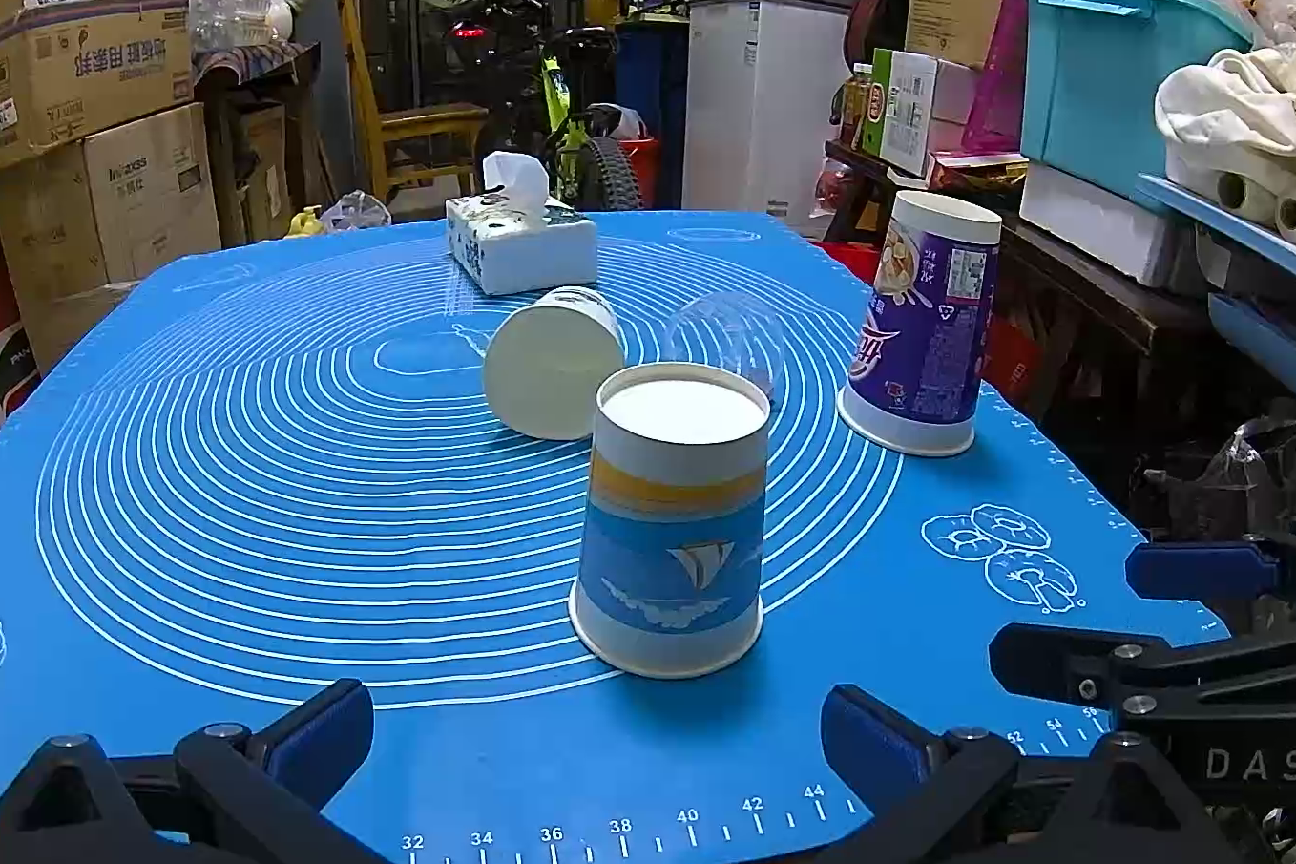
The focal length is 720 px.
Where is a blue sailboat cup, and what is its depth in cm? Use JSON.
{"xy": [673, 526], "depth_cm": 19.9}
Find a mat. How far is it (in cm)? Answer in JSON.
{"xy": [219, 488], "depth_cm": 30.9}
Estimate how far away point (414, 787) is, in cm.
19.3
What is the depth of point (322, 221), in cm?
172.7
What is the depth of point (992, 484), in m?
0.320
